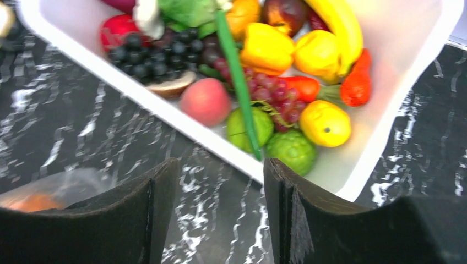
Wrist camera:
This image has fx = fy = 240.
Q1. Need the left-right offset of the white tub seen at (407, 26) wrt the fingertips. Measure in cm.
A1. Estimate: 23.8 cm to the right.

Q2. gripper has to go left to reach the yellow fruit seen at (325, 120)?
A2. No.

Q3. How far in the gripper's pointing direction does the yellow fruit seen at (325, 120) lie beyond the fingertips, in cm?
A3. 11.0 cm in the pointing direction.

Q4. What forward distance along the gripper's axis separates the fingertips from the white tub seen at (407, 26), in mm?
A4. Something like 218 mm.

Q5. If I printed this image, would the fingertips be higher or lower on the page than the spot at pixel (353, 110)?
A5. In the image, the fingertips appear lower than the spot at pixel (353, 110).

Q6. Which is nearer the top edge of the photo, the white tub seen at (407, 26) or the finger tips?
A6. The white tub seen at (407, 26) is closer to the top edge than the finger tips.

